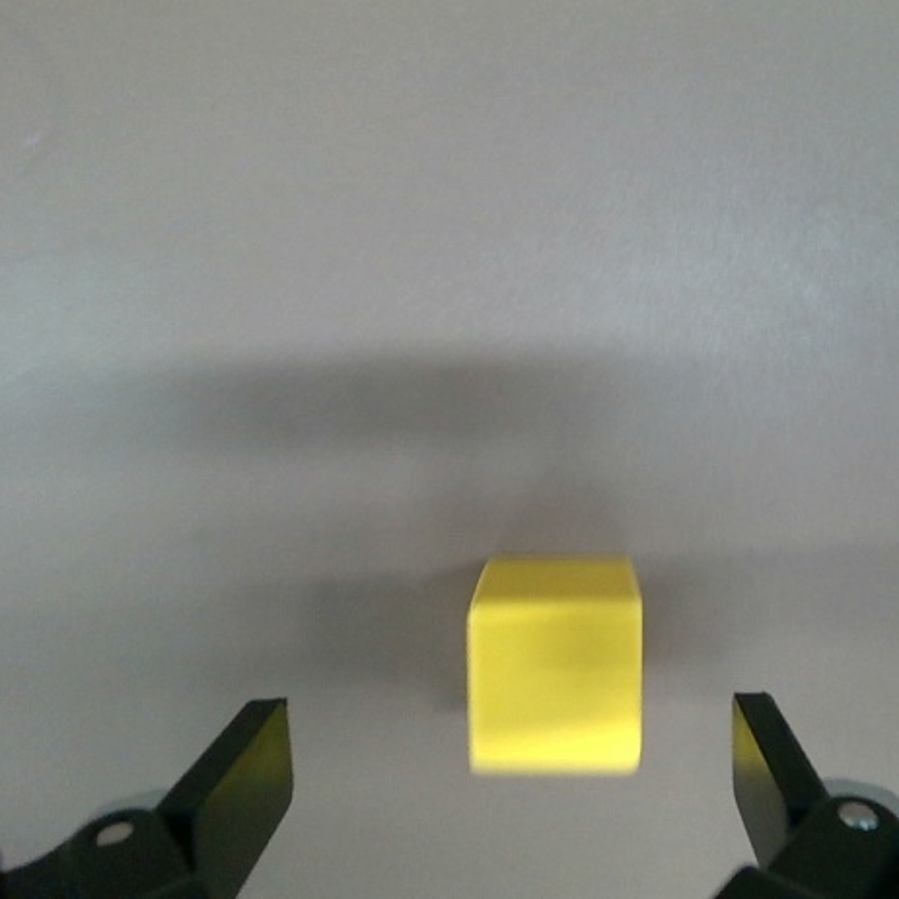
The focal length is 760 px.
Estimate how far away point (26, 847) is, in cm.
26.9
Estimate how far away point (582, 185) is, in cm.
24.4
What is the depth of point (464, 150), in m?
0.243
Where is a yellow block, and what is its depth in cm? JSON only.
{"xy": [553, 631], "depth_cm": 20.3}
